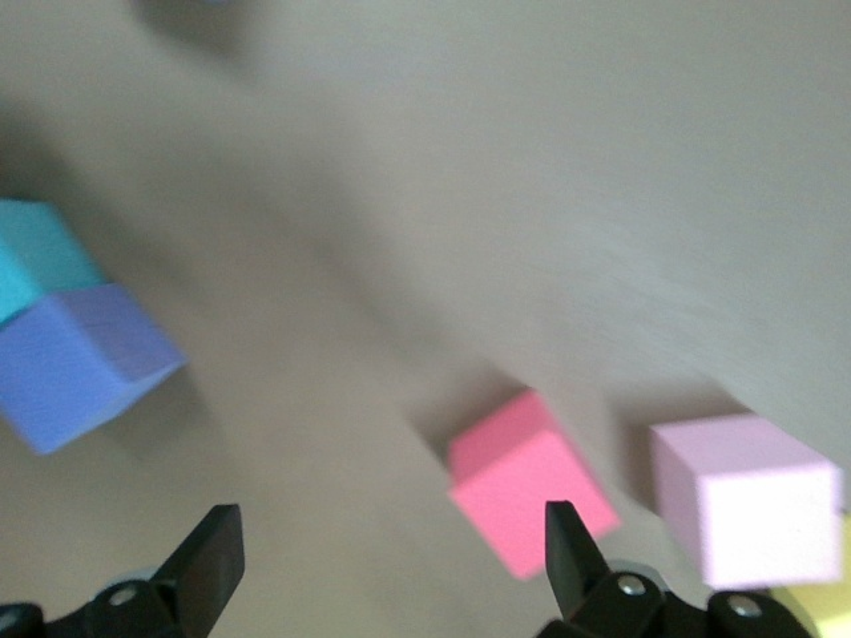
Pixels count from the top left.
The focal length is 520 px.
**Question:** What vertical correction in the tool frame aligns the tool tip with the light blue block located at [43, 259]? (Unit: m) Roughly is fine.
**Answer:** up: 0.08

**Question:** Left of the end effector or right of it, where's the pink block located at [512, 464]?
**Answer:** right

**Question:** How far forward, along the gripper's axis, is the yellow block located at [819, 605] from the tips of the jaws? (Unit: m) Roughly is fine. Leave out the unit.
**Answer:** 0.09

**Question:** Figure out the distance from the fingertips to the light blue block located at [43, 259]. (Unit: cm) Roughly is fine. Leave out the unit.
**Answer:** 23

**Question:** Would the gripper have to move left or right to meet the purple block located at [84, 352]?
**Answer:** left

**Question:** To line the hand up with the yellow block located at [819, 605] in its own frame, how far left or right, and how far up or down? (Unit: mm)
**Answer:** right: 214, down: 98

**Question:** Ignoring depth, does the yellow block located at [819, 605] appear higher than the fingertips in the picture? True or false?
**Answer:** False

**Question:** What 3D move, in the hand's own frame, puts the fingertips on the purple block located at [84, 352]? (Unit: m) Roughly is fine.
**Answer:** left: 0.16, up: 0.03, forward: 0.09

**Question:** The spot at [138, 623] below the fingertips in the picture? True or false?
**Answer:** True

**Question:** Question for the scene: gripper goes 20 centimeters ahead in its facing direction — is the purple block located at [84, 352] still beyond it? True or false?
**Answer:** False

